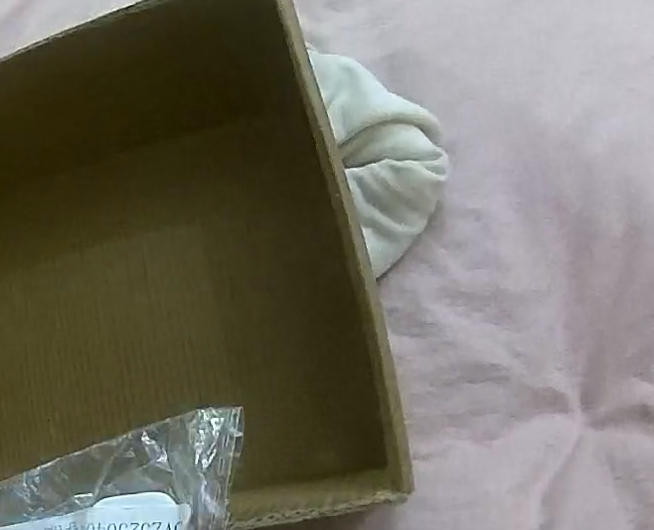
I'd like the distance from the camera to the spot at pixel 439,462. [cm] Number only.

24.3

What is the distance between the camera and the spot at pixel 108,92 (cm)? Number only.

24.8

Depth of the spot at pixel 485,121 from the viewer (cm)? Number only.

34.3

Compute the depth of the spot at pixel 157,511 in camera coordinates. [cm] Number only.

10.6

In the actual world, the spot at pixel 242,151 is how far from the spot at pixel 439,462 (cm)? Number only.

17.0

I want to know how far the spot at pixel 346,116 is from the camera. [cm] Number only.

30.7

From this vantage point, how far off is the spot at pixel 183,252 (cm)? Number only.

28.7

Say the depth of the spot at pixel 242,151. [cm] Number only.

29.7

